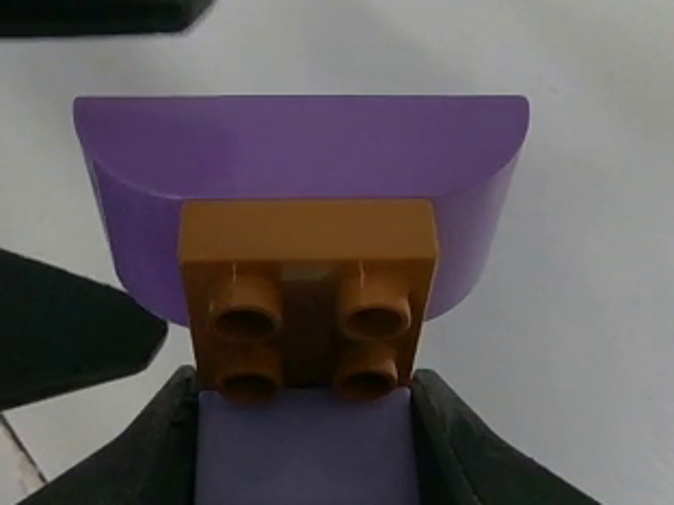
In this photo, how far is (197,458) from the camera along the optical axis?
11.6 centimetres

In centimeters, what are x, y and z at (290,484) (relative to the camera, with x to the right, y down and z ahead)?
(-0.7, 3.2, 11.5)

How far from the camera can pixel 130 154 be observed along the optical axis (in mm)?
103

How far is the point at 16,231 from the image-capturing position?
16.07 inches

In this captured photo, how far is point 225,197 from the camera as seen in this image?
9.9cm

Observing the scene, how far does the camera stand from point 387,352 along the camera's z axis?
11.1cm

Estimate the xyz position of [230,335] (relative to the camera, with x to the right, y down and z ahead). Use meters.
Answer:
(-0.013, 0.010, 0.101)

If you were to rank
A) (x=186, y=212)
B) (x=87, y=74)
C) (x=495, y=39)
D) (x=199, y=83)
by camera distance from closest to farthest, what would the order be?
(x=186, y=212)
(x=495, y=39)
(x=199, y=83)
(x=87, y=74)

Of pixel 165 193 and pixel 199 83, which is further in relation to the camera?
pixel 199 83

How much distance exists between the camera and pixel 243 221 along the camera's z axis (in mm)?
97

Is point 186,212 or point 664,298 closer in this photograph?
point 186,212

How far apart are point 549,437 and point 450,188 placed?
0.21 metres

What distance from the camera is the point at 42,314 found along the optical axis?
0.14 metres

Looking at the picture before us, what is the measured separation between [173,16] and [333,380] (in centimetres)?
5.2

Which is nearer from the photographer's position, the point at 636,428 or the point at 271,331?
the point at 271,331

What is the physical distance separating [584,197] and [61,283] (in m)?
0.19

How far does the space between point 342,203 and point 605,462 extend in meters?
0.22

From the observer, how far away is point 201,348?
0.11m

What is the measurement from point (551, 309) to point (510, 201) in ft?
0.13

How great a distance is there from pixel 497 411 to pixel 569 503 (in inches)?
8.58

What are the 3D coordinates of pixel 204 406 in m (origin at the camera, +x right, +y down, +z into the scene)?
(-0.019, 0.022, 0.120)

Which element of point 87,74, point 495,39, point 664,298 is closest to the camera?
point 664,298

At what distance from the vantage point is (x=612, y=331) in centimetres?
28.1
